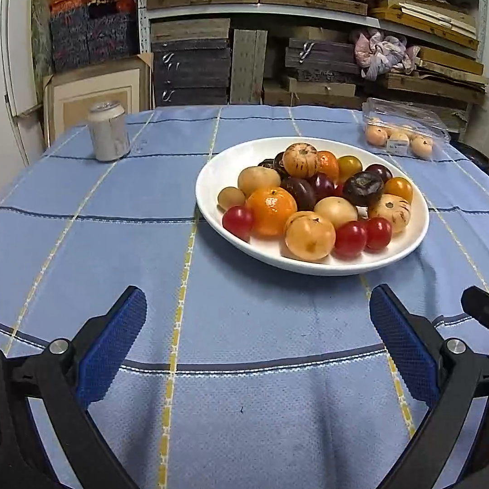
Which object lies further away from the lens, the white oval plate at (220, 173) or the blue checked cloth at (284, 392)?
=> Probably the white oval plate.
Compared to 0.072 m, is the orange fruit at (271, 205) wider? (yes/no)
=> No.
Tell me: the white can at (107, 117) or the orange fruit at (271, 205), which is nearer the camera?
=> Should be the orange fruit.
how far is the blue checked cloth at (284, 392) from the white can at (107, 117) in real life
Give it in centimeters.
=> About 41.7 cm, straight-line.
